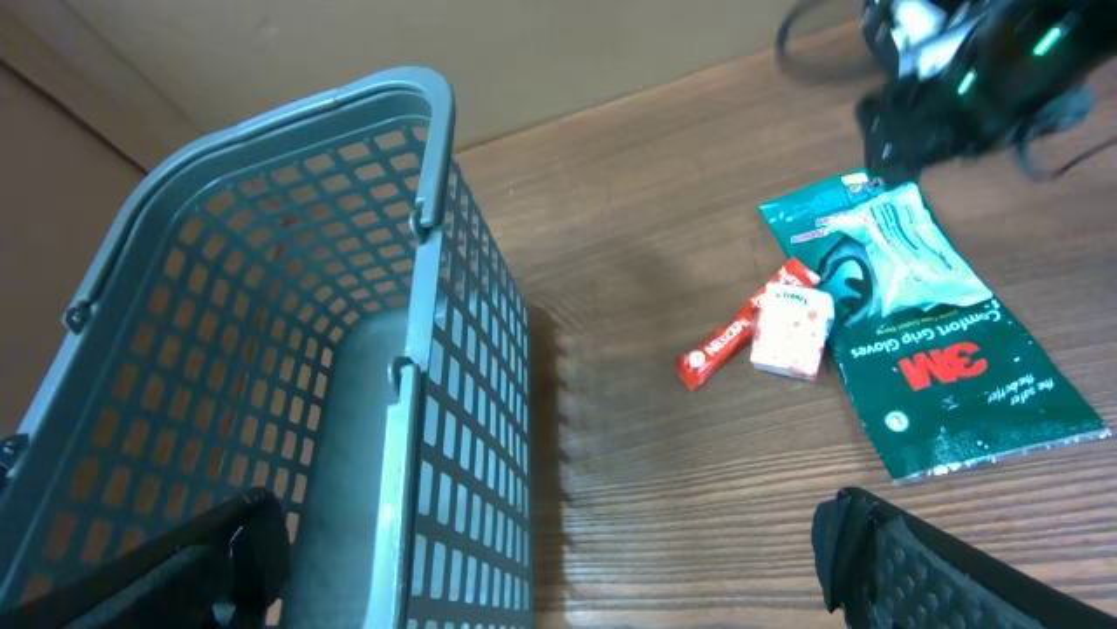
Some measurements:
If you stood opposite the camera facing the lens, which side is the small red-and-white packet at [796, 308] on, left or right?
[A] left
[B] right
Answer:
A
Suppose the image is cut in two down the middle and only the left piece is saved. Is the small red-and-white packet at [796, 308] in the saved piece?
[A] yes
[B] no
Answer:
B
